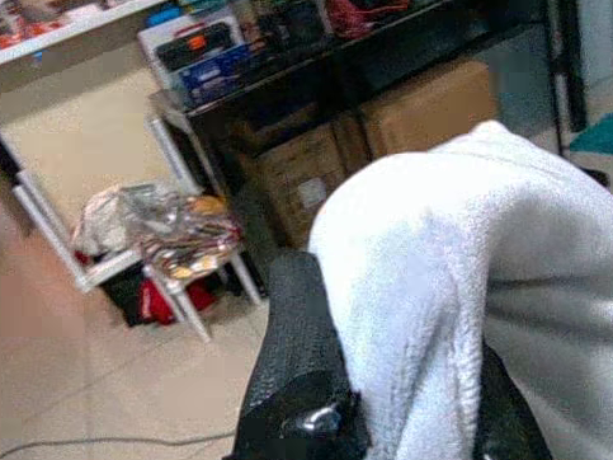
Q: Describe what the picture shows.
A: A dark gripper is up against a soft white fabric item, with a cluttered chair, a dark table and cardboard boxes behind it on a tiled floor.
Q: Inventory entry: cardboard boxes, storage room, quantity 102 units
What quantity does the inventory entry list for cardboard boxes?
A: 102 units
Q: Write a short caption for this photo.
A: Gripper holding a soft white item
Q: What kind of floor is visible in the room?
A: A light tiled floor
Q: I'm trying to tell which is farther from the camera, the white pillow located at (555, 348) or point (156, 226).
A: Point (156, 226).
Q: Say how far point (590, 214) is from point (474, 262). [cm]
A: About 2.9 centimetres.
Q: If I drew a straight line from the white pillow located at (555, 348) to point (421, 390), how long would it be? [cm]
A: About 4.9 centimetres.
